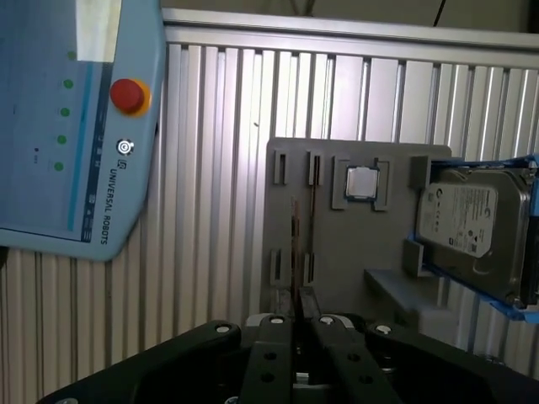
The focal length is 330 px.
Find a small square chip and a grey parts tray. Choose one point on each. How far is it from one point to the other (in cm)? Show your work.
Small square chip: at (362, 181), depth ~ 35.9 cm
Grey parts tray: at (354, 243), depth ~ 37.7 cm
Difference across the image ~ 6.9 cm
Depth difference = 37.7 - 35.9 = 1.8 cm
Distance = sqrt(difference across the image**2 + depth difference**2) = sqrt(6.9**2 + 1.8**2) = 7.1 cm
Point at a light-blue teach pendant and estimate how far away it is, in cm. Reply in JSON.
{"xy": [75, 126], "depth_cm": 33.4}
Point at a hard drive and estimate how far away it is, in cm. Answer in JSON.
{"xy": [472, 224], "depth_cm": 27.9}
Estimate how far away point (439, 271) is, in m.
0.33
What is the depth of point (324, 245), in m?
0.38
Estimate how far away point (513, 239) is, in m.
0.24
